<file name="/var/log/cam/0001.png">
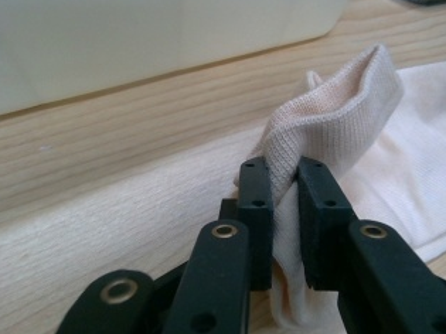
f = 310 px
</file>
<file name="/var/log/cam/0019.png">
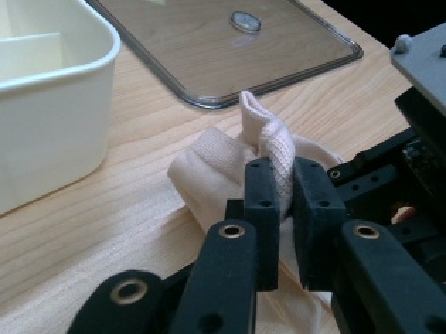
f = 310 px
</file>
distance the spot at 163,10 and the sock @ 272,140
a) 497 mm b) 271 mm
b)

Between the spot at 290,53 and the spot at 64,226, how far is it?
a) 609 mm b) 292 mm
b)

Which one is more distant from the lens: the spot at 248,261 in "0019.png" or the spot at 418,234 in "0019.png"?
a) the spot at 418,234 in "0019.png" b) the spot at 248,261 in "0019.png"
a)

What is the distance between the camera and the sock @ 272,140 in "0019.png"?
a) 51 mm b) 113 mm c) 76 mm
b)

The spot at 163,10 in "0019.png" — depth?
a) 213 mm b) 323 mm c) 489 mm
b)

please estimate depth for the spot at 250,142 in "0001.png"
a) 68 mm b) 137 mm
b)

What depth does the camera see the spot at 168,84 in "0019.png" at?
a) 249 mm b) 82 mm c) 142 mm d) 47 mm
a)

